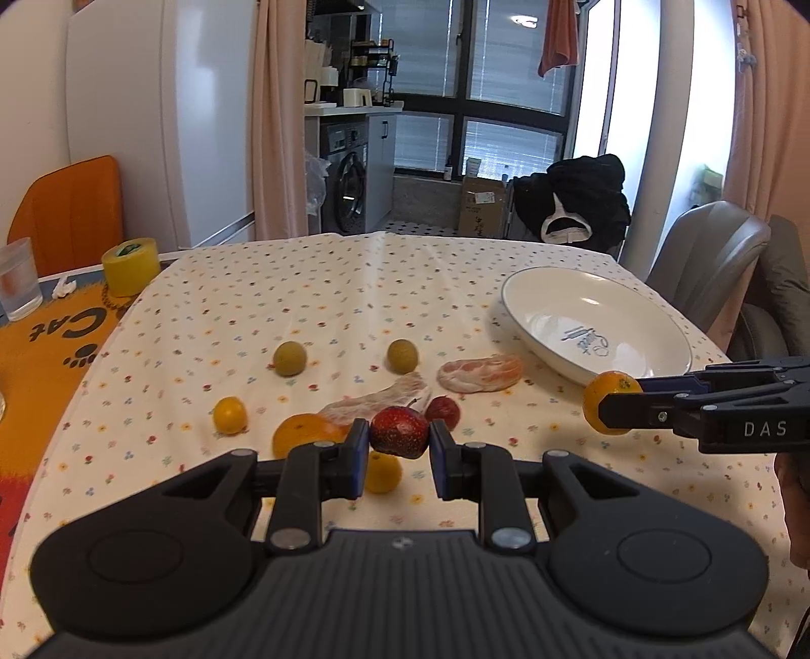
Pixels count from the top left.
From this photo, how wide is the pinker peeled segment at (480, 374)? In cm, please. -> 2.7
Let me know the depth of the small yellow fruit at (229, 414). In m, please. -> 0.229
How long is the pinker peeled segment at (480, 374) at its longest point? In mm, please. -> 68
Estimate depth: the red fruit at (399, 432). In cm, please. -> 14.1
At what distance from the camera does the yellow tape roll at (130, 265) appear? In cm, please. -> 36.5
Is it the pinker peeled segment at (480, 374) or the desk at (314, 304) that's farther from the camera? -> desk
